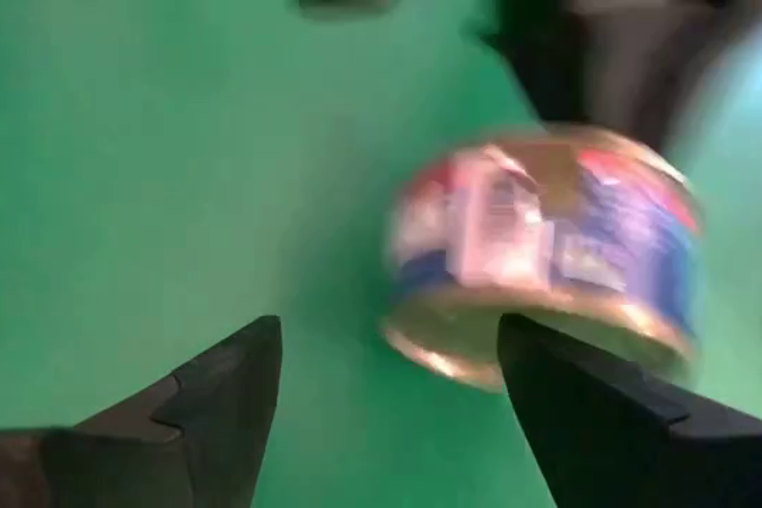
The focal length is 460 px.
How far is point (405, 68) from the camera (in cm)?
24.1
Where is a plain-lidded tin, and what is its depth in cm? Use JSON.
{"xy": [546, 227], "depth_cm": 10.1}
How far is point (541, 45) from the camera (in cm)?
12.1
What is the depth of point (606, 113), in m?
0.12
